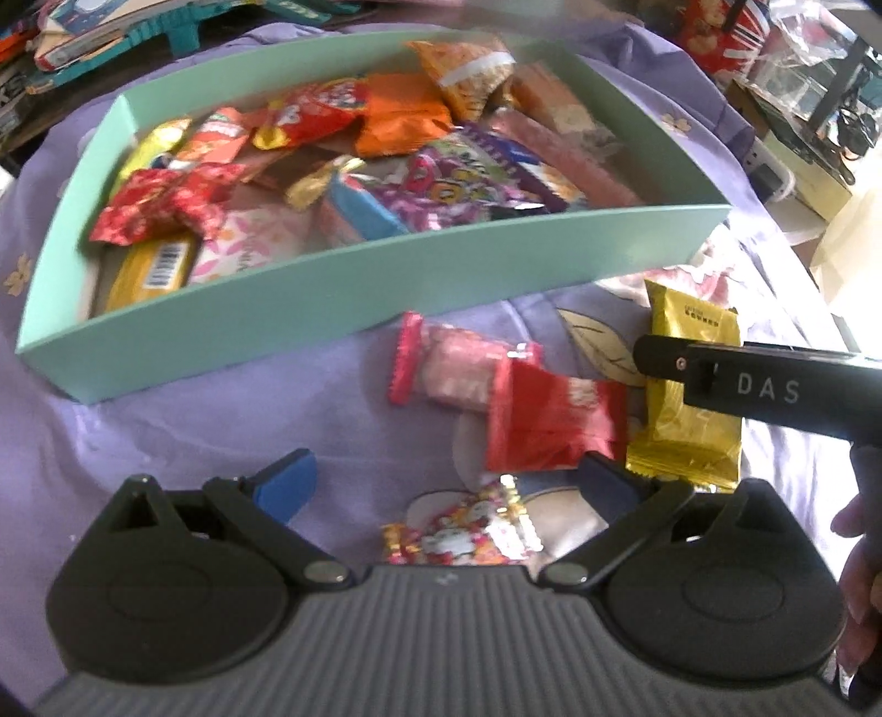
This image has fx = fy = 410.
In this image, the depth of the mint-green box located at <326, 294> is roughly 15.3 cm.
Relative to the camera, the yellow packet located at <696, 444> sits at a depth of 15.8 cm.
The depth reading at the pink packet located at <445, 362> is 17.4 cm.
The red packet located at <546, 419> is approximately 3.9 cm in width.
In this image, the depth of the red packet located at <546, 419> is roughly 15.9 cm.
